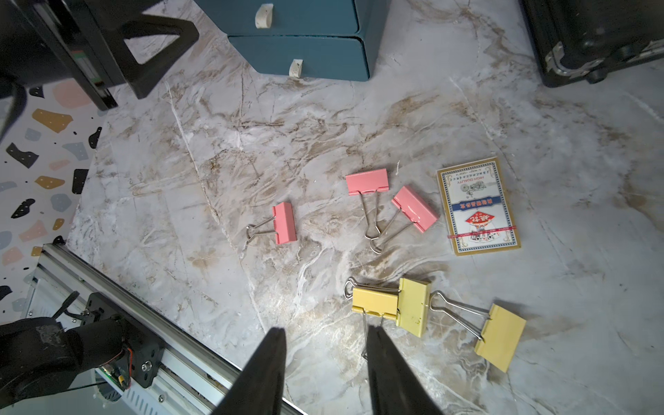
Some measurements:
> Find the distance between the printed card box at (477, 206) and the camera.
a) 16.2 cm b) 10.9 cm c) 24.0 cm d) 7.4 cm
c)
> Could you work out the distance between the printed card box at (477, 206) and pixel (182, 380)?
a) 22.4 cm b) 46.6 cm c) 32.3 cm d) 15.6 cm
b)
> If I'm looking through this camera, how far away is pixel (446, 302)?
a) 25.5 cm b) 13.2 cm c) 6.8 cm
a)
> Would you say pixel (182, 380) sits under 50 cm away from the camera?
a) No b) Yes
b)
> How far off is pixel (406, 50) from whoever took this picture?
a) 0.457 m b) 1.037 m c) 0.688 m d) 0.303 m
d)
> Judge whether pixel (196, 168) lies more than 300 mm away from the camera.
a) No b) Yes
b)
